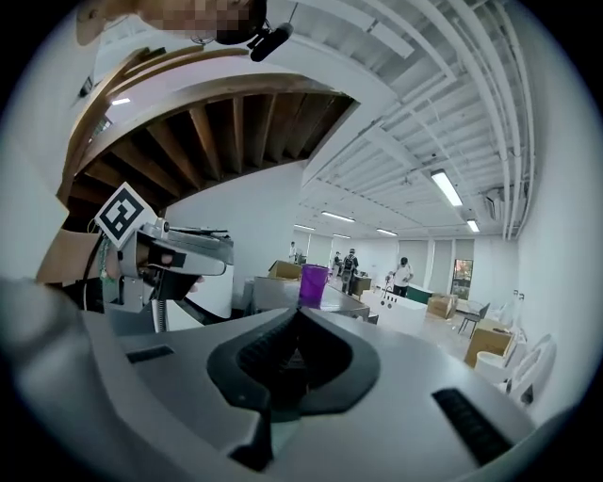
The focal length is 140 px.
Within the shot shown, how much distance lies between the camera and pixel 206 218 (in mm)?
1591

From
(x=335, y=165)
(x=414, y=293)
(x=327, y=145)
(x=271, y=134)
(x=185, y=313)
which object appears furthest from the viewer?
(x=414, y=293)

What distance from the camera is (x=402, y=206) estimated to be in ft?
10.682

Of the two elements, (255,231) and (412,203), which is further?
(412,203)

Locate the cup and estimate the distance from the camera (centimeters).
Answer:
(312, 283), 76.9 centimeters

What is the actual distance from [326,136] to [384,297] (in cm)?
343.4

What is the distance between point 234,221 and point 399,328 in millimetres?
3609

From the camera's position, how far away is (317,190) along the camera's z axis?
3.363 metres

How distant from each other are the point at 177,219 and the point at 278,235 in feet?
4.502

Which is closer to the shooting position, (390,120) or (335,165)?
(390,120)

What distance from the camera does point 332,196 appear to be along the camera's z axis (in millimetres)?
3533

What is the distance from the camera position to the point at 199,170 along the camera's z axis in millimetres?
1332

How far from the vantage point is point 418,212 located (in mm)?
3264

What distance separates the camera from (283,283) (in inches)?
36.91

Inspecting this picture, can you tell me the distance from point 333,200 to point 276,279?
3.237 metres

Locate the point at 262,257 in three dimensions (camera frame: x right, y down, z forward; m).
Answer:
(-0.573, 0.264, 1.918)

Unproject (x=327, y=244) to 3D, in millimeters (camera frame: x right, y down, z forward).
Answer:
(972, 236, 5735)

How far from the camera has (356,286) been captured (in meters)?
4.115
